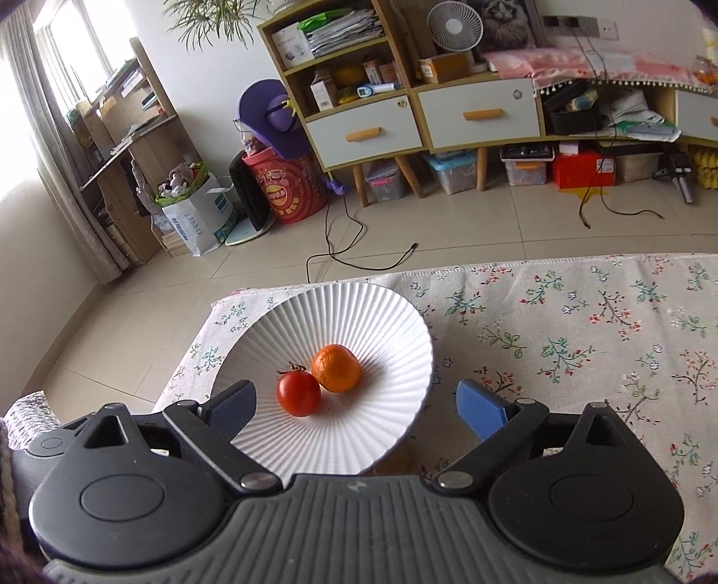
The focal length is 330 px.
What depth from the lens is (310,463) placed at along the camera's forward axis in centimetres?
22.4

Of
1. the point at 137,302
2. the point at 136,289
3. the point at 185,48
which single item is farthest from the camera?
the point at 136,289

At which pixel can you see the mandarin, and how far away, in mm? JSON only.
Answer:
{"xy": [337, 368], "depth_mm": 264}

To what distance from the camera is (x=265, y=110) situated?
1048 mm

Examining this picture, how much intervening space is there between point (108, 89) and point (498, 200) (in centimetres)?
210.1

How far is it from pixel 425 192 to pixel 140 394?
1233mm

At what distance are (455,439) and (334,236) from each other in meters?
1.006

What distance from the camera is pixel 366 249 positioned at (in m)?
1.042

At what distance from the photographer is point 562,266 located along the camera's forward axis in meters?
0.293

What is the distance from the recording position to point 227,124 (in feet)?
4.328

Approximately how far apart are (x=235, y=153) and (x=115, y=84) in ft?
3.097

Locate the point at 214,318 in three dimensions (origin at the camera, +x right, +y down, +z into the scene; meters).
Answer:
(-0.208, 0.019, 0.461)

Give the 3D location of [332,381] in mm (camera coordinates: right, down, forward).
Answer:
(-19, 61, 264)

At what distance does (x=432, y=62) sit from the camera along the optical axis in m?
0.757

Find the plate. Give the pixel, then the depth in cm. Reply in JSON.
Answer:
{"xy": [382, 314], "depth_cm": 29.8}

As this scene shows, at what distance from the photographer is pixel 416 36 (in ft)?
2.615

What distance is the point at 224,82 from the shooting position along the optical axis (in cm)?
114.5

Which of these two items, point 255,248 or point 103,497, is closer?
point 103,497

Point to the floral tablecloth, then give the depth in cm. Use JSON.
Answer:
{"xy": [583, 324], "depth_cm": 24.8}

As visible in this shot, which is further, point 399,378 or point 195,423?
point 399,378

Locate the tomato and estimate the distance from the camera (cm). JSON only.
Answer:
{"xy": [298, 394], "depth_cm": 26.3}
